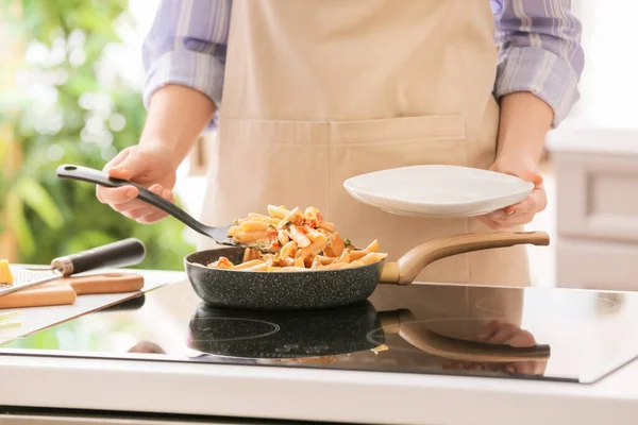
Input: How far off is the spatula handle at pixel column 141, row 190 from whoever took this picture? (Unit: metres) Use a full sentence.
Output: The spatula handle at pixel column 141, row 190 appears at a camera distance of 1.79 meters.
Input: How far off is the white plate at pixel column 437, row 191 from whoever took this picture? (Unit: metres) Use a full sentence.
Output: The white plate at pixel column 437, row 191 appears at a camera distance of 1.88 meters.
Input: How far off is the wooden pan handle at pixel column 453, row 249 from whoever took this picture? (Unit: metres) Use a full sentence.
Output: The wooden pan handle at pixel column 453, row 249 appears at a camera distance of 1.74 meters.
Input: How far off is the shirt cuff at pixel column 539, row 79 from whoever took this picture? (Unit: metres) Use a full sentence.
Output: The shirt cuff at pixel column 539, row 79 appears at a camera distance of 2.07 meters.
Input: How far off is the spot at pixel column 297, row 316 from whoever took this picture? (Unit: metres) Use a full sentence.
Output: The spot at pixel column 297, row 316 appears at a camera distance of 1.59 meters.
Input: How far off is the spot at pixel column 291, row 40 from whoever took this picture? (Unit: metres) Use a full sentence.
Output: The spot at pixel column 291, row 40 appears at a camera distance of 2.05 meters.
